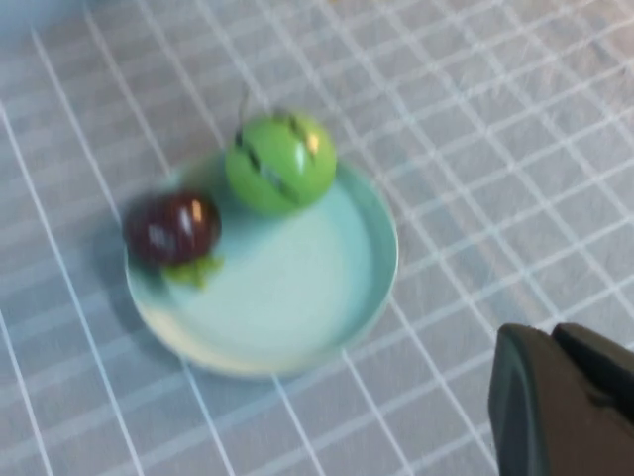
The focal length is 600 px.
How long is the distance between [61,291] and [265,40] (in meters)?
0.27

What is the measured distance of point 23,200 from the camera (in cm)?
44.3

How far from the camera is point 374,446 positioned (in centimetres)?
37.0

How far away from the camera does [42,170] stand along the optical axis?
1.496 feet

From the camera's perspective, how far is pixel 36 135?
1.543 ft

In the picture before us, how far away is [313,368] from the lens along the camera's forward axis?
0.39 metres

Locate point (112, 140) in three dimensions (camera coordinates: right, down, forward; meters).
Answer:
(-0.156, -0.086, 0.470)

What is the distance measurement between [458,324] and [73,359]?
0.830 ft

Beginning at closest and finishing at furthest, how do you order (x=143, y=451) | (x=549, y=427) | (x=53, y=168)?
(x=549, y=427)
(x=143, y=451)
(x=53, y=168)

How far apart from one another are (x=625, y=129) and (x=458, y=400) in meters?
0.27

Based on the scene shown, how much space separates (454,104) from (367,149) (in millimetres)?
85

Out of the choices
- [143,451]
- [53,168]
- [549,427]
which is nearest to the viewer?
[549,427]

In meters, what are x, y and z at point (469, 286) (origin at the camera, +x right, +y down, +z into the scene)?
(0.108, 0.024, 0.418)

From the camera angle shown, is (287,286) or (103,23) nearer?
(287,286)

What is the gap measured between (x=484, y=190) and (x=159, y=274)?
0.805ft

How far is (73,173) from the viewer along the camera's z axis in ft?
1.49

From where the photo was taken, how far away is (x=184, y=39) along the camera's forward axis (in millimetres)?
518

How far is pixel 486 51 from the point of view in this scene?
521 mm

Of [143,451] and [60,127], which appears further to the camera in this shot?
[60,127]

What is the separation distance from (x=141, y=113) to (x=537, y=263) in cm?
32.3

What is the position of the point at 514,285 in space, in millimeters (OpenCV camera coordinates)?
(139, 23, 419)

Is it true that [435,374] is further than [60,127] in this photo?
No

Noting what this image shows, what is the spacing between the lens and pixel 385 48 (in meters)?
0.52
